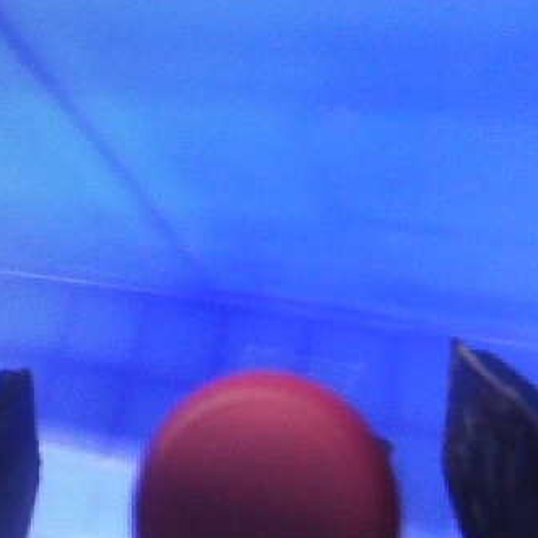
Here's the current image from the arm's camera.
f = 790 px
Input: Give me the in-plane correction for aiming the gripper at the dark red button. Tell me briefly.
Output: Shift it 0.3 cm right and 0.4 cm down.
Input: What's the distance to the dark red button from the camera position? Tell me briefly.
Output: 10.8 cm or so.
